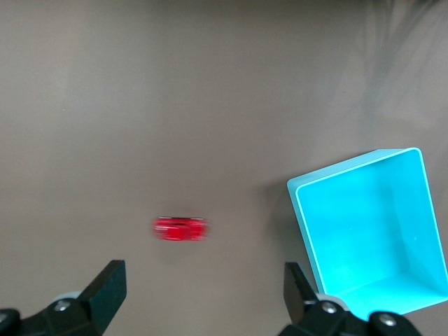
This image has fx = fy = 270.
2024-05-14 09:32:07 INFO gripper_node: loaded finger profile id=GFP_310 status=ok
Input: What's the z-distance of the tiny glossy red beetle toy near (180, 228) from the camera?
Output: 56.8 centimetres.
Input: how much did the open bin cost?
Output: Can't tell the bin's price from a photo.
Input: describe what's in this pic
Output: A small, blurry, shiny red object and an open light-blue bin sit on a plain greyish surface, with black gripper parts at the bottom edge.
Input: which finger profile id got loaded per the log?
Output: GFP_310
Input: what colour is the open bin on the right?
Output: bright cyan blue
